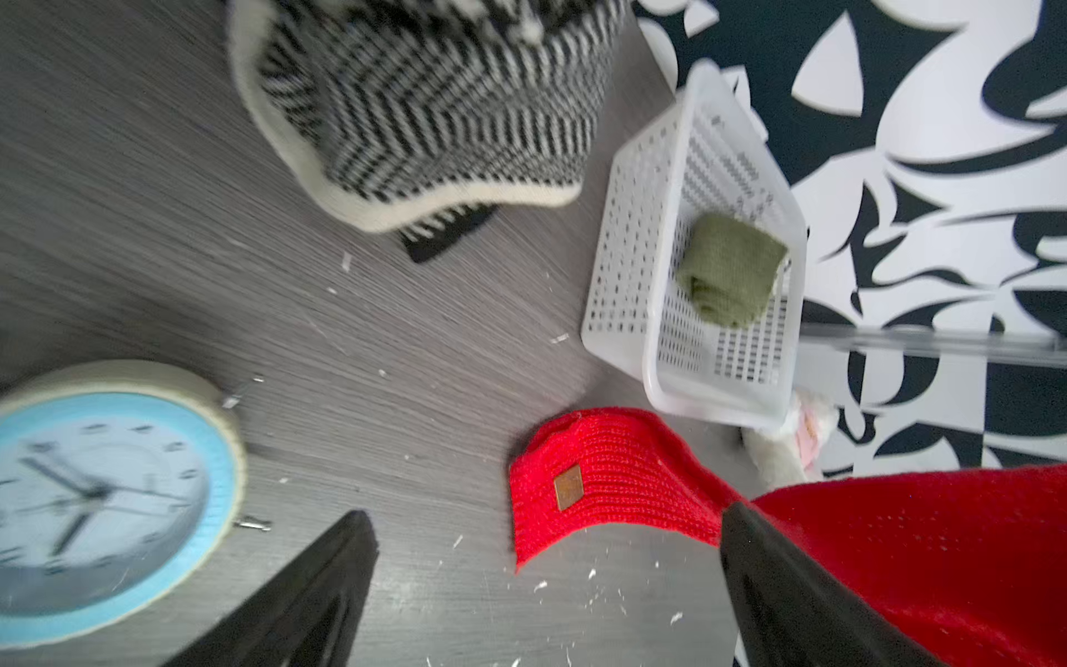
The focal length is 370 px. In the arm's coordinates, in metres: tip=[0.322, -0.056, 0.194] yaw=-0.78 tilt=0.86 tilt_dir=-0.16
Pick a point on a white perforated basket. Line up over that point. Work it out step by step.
White perforated basket: at (698, 165)
Where the gripper would land: (338, 411)
Gap right in the image ≈ 0.319 m
Gap up in the image ≈ 0.198 m
Image right, in the arm's axes = (cos(yaw), sin(yaw)) = (cos(-0.78), sin(-0.78)) = (0.711, -0.703)
Image up, in the arm's axes = (-sin(yaw), cos(yaw)) = (0.703, 0.711)
Move = gap right * image right + gap up * image up = 0.319 * (0.711, -0.703) + 0.198 * (0.703, 0.711) = (0.366, -0.083) m
Goal = tip + move = (0.322, -0.056) + (0.366, -0.083) = (0.688, -0.139) m
Length of the move = sqrt(0.366^2 + (-0.083)^2) = 0.375 m
Lined up to begin with (within 0.02 m)? 0.375 >= 0.02, so no
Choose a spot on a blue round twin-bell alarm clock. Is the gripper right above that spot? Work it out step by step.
Blue round twin-bell alarm clock: at (120, 441)
Where the gripper would land: (338, 411)
Gap right in the image ≈ -0.084 m
Gap up in the image ≈ 0.010 m, ignoring height (the point only appears below the landing spot because of the viewpoint)
Image right, in the arm's axes = (cos(yaw), sin(yaw)) = (cos(-0.78), sin(-0.78)) = (0.711, -0.703)
Image up, in the arm's axes = (-sin(yaw), cos(yaw)) = (0.703, 0.711)
Move = gap right * image right + gap up * image up = -0.084 * (0.711, -0.703) + 0.010 * (0.703, 0.711) = (-0.053, 0.066) m
Goal = tip + move = (0.322, -0.056) + (-0.053, 0.066) = (0.269, 0.010) m
Length of the move = sqrt((-0.053)^2 + 0.066^2) = 0.085 m
Lined up (within 0.02 m)? 0.085 >= 0.02, so no
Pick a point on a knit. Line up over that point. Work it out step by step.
Knit: at (728, 269)
Where the gripper would land: (338, 411)
Gap right in the image ≈ 0.398 m
Gap up in the image ≈ 0.104 m
Image right, in the arm's axes = (cos(yaw), sin(yaw)) = (cos(-0.78), sin(-0.78)) = (0.711, -0.703)
Image up, in the arm's axes = (-sin(yaw), cos(yaw)) = (0.703, 0.711)
Move = gap right * image right + gap up * image up = 0.398 * (0.711, -0.703) + 0.104 * (0.703, 0.711) = (0.356, -0.206) m
Goal = tip + move = (0.322, -0.056) + (0.356, -0.206) = (0.678, -0.262) m
Length of the move = sqrt(0.356^2 + (-0.206)^2) = 0.411 m
Lined up to begin with (within 0.02 m)? 0.411 >= 0.02, so no
